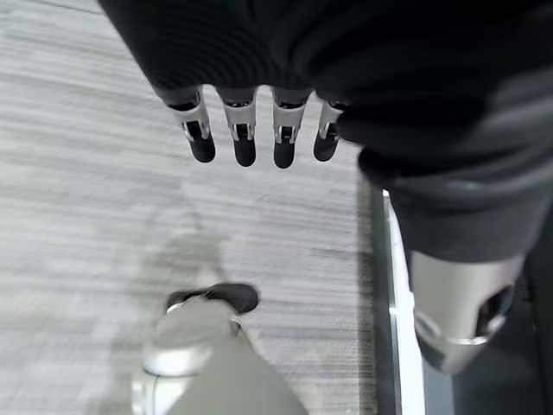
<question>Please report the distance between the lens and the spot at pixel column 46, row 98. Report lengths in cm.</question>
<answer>Somewhere near 58.1 centimeters.</answer>
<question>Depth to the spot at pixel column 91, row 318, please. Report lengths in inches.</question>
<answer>Roughly 19.9 inches from the viewpoint.</answer>
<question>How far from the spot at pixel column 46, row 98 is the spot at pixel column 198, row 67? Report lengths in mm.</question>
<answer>Just about 735 millimeters.</answer>
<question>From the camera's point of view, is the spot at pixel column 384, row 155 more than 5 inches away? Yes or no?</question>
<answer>no</answer>
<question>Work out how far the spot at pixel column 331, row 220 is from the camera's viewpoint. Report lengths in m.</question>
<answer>Close to 0.689 meters.</answer>
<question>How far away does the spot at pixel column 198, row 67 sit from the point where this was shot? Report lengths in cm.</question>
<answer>The camera is 7.5 centimeters from the spot at pixel column 198, row 67.</answer>
